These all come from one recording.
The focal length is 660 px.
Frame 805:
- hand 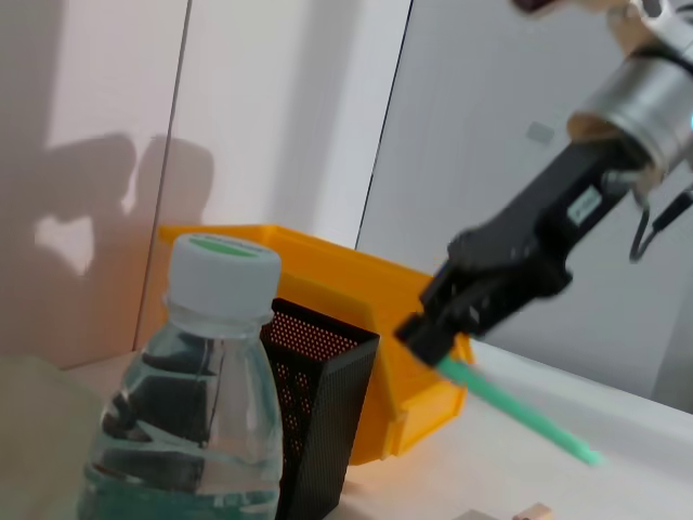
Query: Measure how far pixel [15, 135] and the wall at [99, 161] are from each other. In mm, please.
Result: 67 mm
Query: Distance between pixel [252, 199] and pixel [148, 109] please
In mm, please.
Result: 173 mm
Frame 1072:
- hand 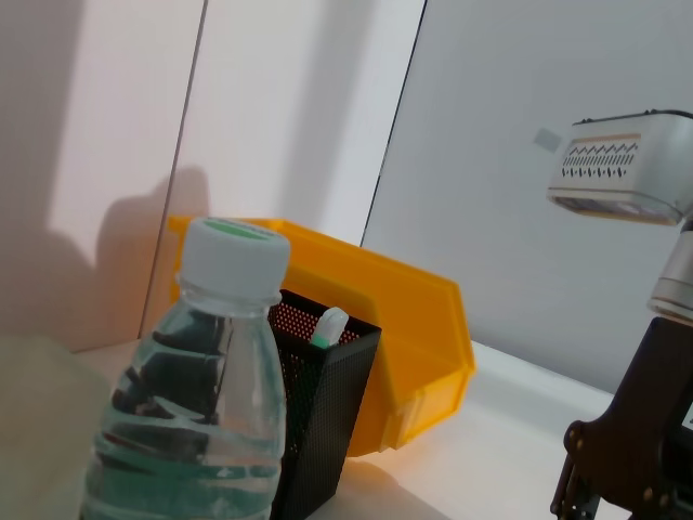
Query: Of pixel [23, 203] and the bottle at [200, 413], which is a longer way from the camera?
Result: Pixel [23, 203]
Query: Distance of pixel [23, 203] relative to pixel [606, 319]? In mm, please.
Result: 642 mm
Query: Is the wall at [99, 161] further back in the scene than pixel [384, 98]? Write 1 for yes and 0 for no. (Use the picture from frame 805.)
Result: 0
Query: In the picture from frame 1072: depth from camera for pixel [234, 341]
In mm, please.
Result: 198 mm
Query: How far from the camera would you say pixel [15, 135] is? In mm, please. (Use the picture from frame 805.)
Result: 395 mm
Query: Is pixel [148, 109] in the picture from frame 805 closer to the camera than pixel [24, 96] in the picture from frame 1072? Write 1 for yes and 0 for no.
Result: 0
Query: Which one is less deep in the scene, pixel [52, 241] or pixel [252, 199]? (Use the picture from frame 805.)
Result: Pixel [52, 241]
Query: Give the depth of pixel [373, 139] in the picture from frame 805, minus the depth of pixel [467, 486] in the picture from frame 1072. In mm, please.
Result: 384 mm
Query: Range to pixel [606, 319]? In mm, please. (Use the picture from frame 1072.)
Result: 788 mm
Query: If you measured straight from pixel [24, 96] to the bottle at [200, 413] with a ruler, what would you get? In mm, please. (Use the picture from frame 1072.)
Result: 285 mm
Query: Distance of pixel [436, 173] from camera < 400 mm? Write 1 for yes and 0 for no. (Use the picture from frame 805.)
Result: 0
